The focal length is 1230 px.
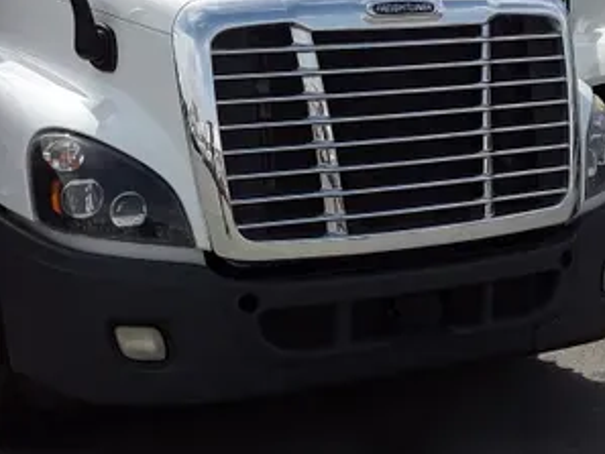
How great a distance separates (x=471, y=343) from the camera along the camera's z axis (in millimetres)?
3996

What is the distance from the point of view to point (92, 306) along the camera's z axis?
361cm

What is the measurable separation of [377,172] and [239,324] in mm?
665

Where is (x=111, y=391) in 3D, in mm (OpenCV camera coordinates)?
(-570, 488, 3678)

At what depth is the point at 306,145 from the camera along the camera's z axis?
3733mm

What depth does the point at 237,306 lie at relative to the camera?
3637mm

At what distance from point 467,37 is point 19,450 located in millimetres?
2104

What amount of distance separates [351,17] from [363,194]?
1.80ft

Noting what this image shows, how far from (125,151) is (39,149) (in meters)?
0.27

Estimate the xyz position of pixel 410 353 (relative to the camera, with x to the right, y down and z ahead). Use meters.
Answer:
(0.33, 0.39, 3.89)

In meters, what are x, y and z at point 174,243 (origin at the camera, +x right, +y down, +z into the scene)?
(-0.38, 0.05, 3.67)

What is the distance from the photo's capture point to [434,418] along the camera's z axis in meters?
4.78

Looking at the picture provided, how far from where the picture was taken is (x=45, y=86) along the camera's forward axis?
13.2 ft

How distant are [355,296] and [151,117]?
0.83 meters

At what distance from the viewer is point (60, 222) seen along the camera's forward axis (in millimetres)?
3698

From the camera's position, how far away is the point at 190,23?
144 inches

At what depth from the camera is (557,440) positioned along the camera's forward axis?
4586 millimetres

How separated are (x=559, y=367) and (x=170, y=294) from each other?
2301 mm
